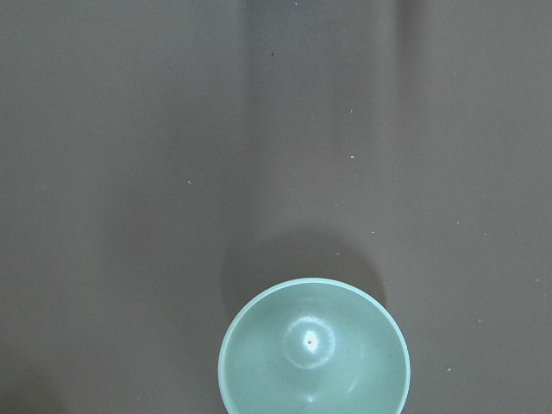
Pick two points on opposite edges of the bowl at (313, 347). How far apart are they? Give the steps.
Real span: about 13.0 cm
Edges: (222, 346), (405, 346)
Apparent span = 405 - 222 = 183 px
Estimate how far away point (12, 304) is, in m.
0.340
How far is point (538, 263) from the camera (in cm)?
32.9
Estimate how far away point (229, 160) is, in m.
0.329
